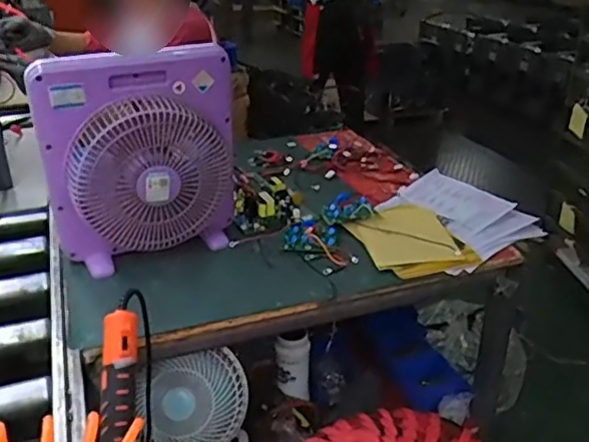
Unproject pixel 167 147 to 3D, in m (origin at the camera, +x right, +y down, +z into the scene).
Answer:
(-0.199, -0.115, 0.966)

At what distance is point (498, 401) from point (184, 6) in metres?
1.403

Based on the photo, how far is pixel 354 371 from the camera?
1336 mm

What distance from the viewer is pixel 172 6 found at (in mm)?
1552

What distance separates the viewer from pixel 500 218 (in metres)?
1.210

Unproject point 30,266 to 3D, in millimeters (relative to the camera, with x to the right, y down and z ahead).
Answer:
(-522, 89, 1221)

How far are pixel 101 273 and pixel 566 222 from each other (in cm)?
172.1

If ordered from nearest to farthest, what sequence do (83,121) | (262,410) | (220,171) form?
(83,121), (220,171), (262,410)

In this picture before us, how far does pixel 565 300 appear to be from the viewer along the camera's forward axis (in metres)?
2.073

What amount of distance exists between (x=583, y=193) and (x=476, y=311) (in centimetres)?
53.1

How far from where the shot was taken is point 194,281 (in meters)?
1.015

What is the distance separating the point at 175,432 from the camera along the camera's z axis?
100.1 cm

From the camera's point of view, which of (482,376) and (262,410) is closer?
(262,410)

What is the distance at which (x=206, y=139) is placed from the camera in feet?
3.268

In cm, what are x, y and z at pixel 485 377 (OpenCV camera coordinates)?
(58.8, 48.1, 185.9)

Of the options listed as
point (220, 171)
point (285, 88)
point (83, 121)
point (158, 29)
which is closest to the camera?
point (83, 121)

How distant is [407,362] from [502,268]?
1.223ft

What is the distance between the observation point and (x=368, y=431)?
0.940 meters

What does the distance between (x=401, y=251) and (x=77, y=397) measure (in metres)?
0.569

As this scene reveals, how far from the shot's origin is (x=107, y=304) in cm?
94.6

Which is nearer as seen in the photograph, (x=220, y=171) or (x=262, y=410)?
(x=220, y=171)

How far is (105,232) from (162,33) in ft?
2.554
